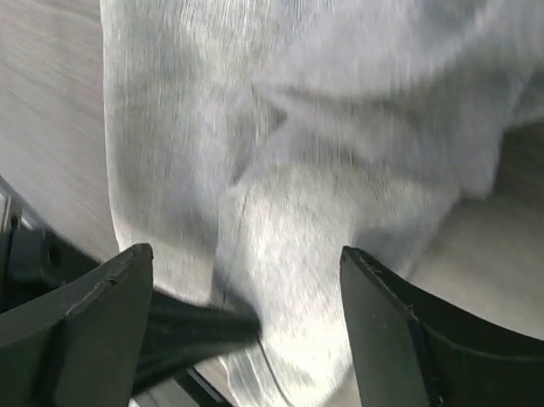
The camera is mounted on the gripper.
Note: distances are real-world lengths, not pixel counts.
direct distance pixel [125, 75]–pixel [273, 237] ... 10.3 centimetres
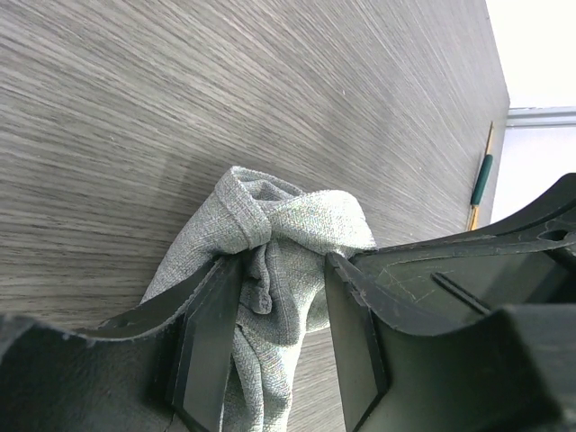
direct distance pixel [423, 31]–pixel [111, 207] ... 30.8 centimetres
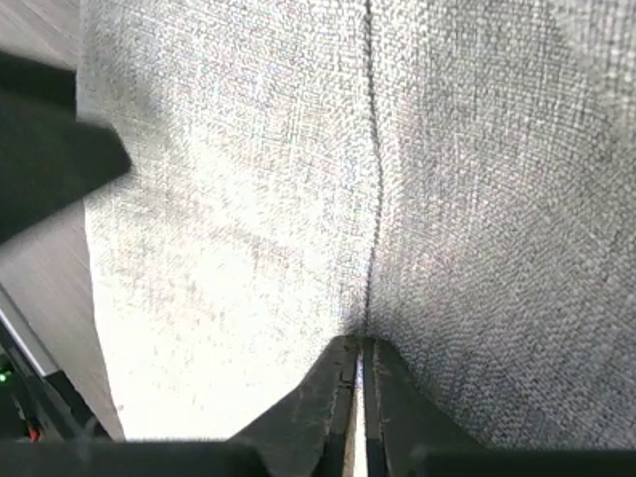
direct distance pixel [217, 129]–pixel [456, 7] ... 7.4 centimetres
